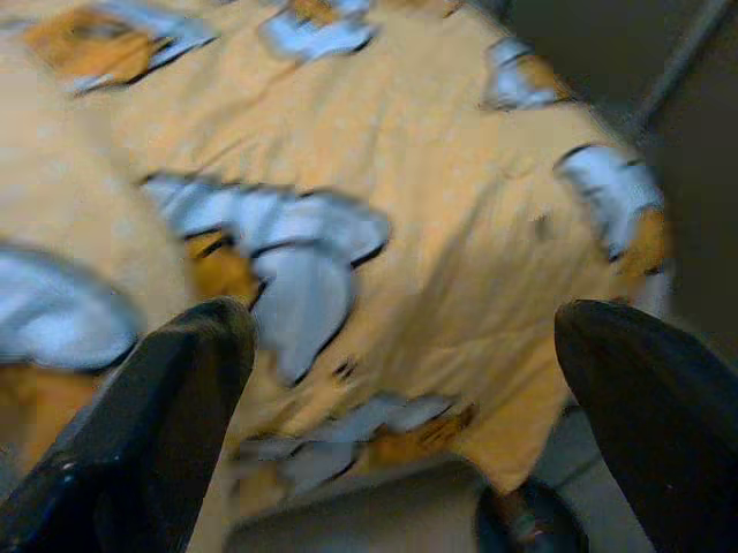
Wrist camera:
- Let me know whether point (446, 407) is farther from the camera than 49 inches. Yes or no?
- no
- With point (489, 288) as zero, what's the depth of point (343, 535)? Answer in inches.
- 13.8 inches
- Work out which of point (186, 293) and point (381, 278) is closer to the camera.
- point (186, 293)
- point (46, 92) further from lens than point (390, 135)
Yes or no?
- no
